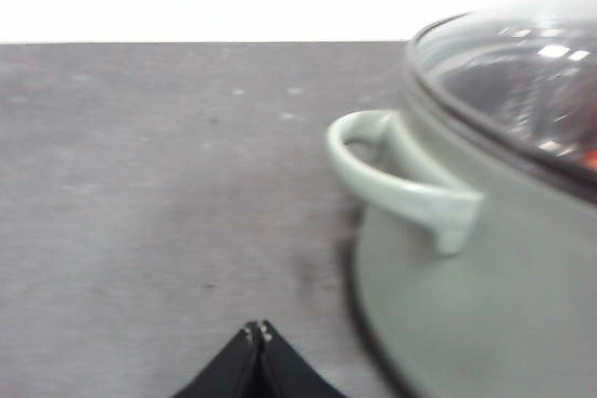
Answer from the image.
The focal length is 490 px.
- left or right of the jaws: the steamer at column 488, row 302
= right
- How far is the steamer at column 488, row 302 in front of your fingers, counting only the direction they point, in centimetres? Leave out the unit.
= 4.0
